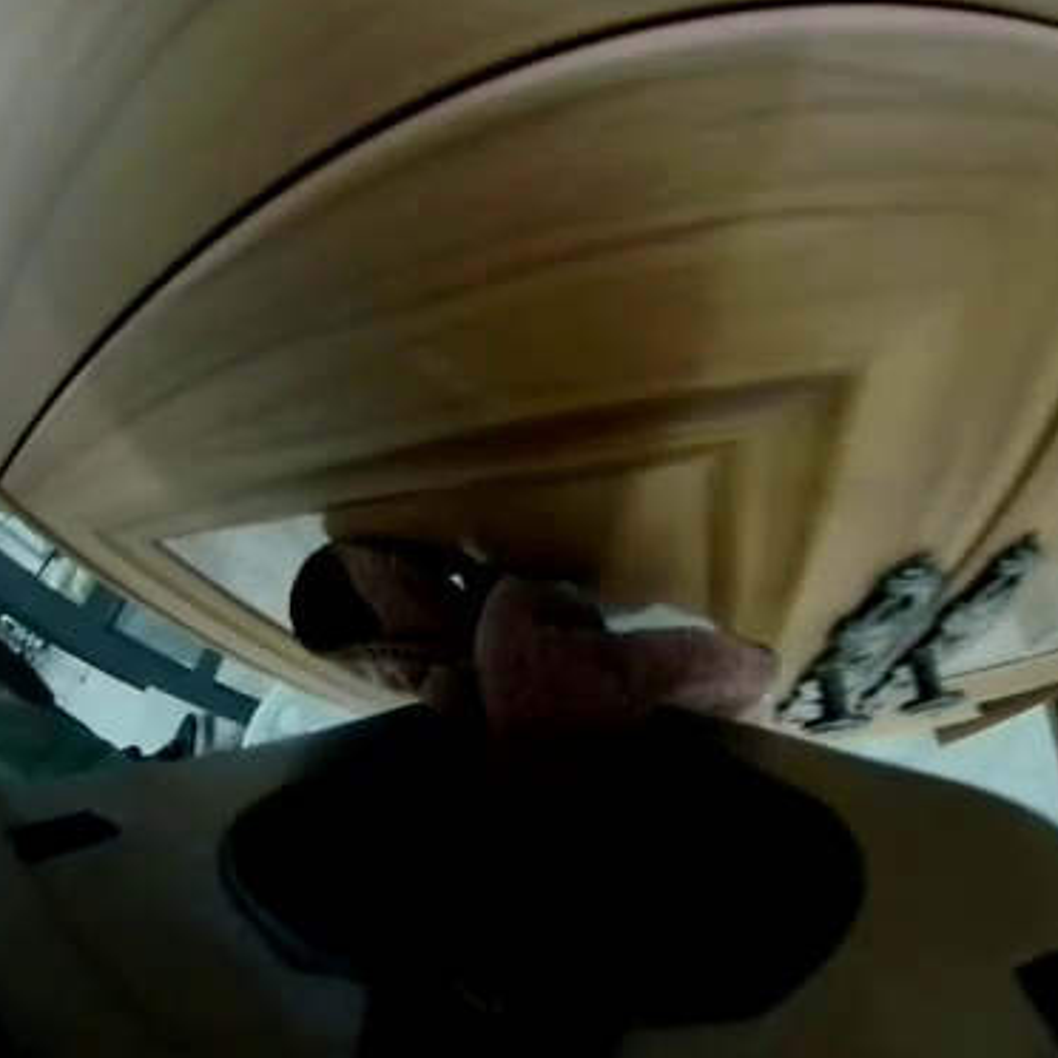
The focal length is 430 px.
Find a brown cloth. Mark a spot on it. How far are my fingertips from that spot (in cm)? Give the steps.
Where the fingertips would meet: pixel (523, 704), depth ≈ 10.7 cm
Brown cloth: pixel (519, 655), depth ≈ 9.3 cm
Ahead = object depth - fingertip depth = 9.3 - 10.7 = -1.4 cm
Right of the fingertips ≈ 0.0 cm
Down from the fingertips ≈ -1.8 cm
Distance = sqrt(ahead^2 + right^2 + down^2) = sqrt((-1.4)^2 + 0.0^2 + (-1.8)^2) = 2.3 cm
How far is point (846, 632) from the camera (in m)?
0.095
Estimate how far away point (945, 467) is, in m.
0.053
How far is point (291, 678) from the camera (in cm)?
20.6
